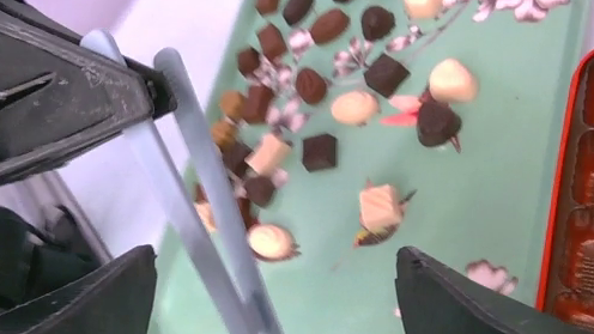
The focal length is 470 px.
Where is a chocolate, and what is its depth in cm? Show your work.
Pixel: (386, 73)
Opposite edges: (373, 89), (396, 62)
Apparent size = sqrt((396 - 373)**2 + (89 - 62)**2) = 35 px
True size ~ 2.6 cm
Distance from the camera = focal length * true size / apparent size = 470 * 2.6 / 35 = 34.9 cm
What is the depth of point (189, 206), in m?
0.16
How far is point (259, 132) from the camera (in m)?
0.43
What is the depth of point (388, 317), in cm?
31.3
